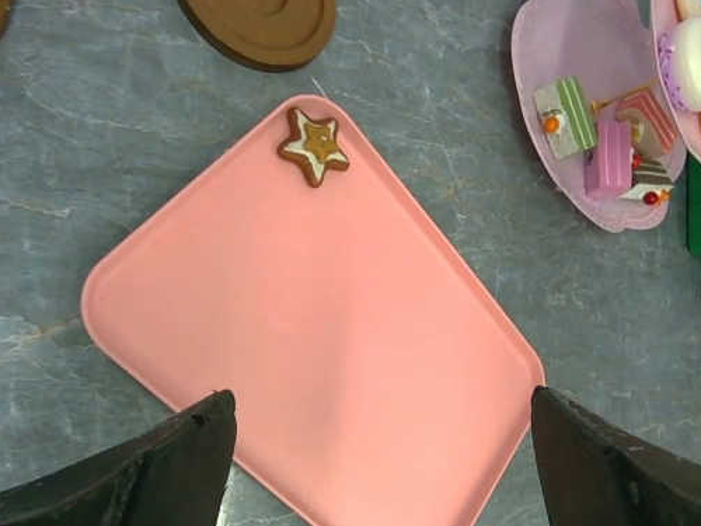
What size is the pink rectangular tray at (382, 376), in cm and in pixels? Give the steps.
True span ≈ 30.9 cm
Edges: (178, 194), (505, 466)
Span in pixels = sqrt((505 - 178)^2 + (466 - 194)^2) = 425 px
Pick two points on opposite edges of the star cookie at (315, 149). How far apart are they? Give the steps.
True span ≈ 4.5 cm
Edges: (285, 140), (348, 160)
Span in pixels = sqrt((348 - 285)^2 + (160 - 140)^2) = 66 px
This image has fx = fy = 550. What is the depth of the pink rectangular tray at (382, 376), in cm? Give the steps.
Distance = focal length * true span / span in pixels = 550 * 30.9 / 425 = 40.0 cm
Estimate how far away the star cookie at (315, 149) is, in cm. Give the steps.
Distance = focal length * true span / span in pixels = 550 * 4.5 / 66 = 37.5 cm
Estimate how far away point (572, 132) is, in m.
0.48
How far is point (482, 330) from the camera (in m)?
0.45
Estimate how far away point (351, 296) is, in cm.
38.2
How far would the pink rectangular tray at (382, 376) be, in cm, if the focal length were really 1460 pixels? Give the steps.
Distance = focal length * true span / span in pixels = 1460 * 30.9 / 425 = 106.2 cm
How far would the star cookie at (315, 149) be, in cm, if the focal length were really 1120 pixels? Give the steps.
Distance = focal length * true span / span in pixels = 1120 * 4.5 / 66 = 76.4 cm
